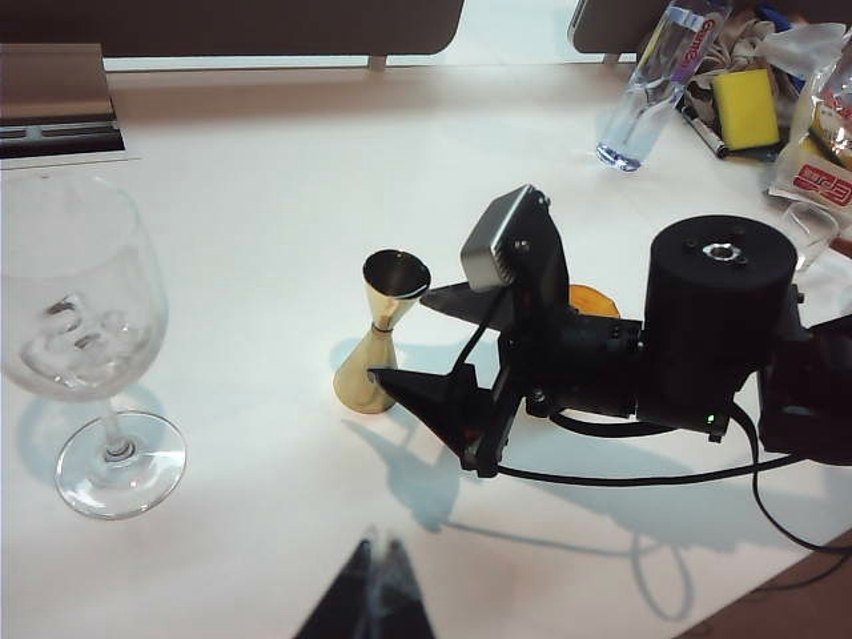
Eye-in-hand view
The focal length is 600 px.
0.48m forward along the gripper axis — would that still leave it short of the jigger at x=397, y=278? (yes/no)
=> No.
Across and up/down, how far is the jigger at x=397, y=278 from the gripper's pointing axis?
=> 0.019m left, 0.082m down.
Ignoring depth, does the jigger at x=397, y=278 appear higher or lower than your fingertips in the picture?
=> Higher.
